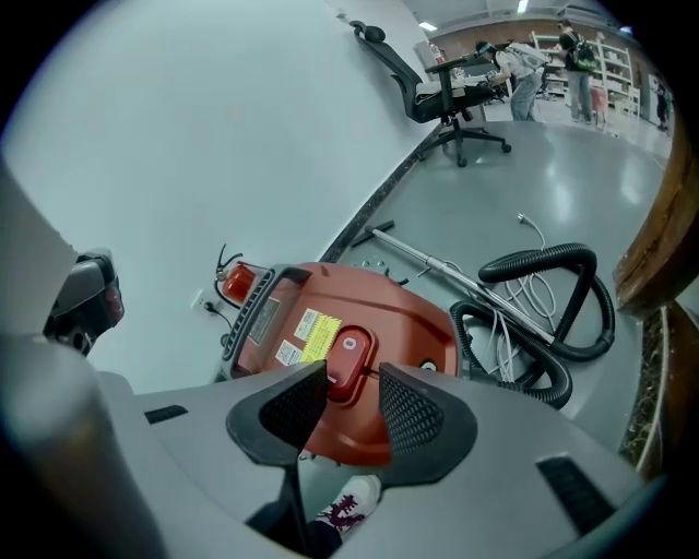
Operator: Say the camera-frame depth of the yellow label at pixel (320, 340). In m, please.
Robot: 0.137 meters.
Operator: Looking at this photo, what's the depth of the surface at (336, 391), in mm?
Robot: 103 millimeters.
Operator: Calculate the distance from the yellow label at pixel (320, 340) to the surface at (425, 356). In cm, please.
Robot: 8.8 centimeters.
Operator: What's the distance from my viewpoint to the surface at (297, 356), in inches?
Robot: 5.4 inches.
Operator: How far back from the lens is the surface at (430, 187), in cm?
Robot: 86.7 centimeters.
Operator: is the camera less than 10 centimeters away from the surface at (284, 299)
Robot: No.
